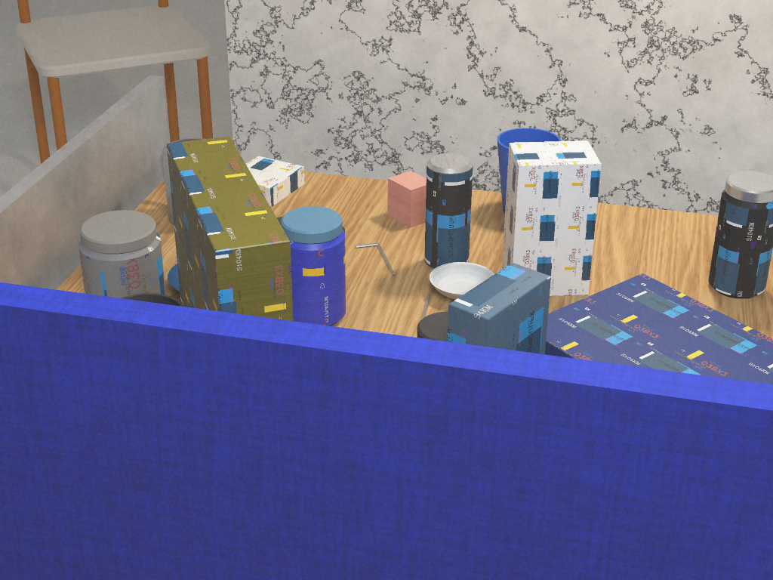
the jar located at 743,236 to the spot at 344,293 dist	0.45 m
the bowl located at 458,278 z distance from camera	1.43 m
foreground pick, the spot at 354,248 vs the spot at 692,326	the spot at 692,326
